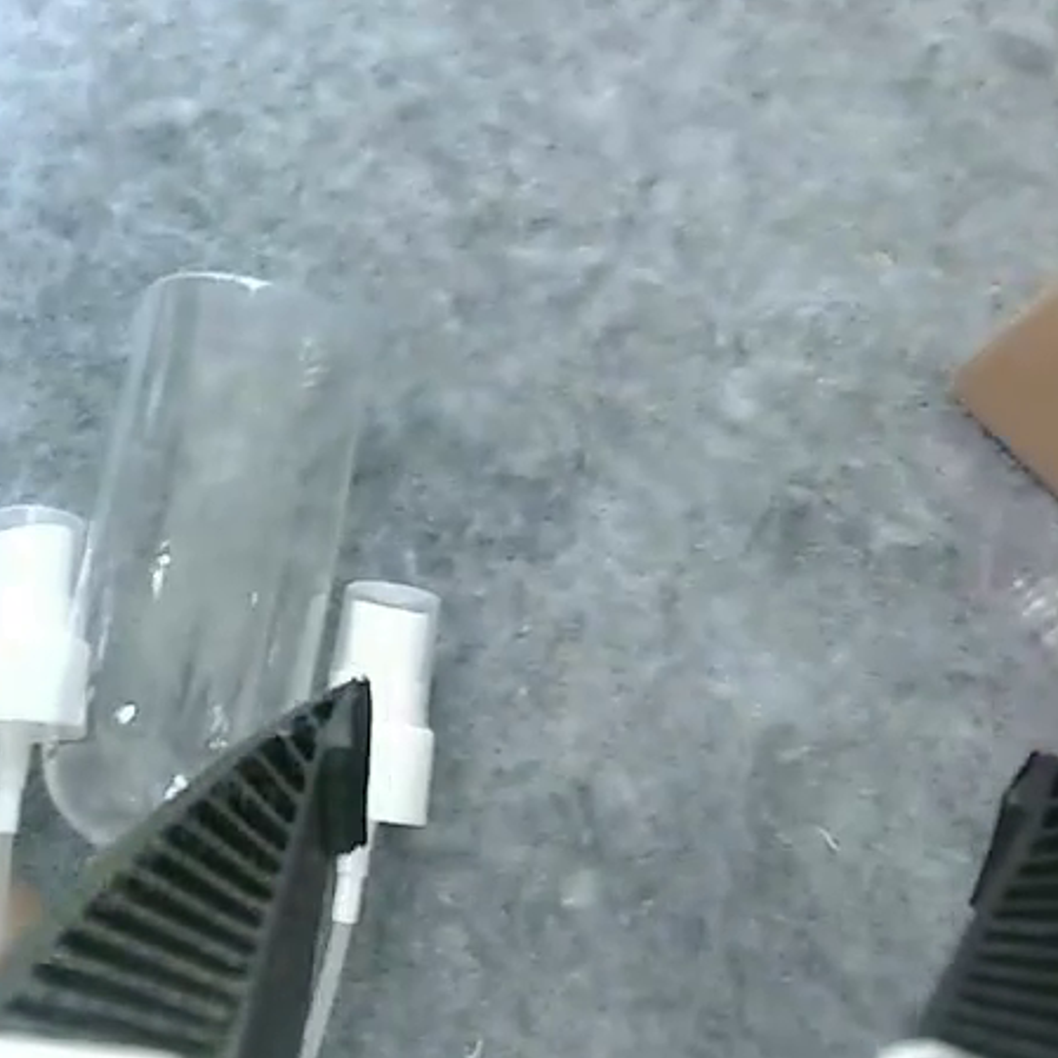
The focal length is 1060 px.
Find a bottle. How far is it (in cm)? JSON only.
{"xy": [215, 526], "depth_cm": 21.5}
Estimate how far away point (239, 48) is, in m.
0.25
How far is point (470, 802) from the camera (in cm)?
19.9
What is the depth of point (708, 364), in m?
0.22
